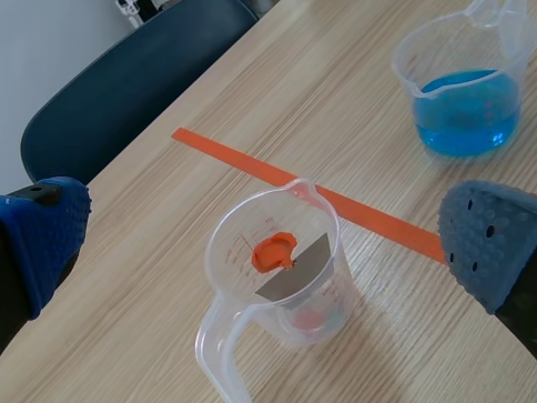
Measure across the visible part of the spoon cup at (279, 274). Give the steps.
Actual span ≈ 12.3 cm
Endpoints: (196, 358), (337, 216)
Span in the image = √((337 - 196)² + (358 - 216)²) = 200 px
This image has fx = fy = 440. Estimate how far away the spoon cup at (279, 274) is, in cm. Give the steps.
Distance from the camera = focal length · actual span / span in the image = 440 · 12.3 / 200 = 27.1 cm
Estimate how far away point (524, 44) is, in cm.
31.5
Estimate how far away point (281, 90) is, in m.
0.538
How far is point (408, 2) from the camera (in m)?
0.537
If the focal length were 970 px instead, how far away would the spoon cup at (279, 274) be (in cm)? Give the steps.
Distance from the camera = focal length · actual span / span in the image = 970 · 12.3 / 200 = 59.7 cm
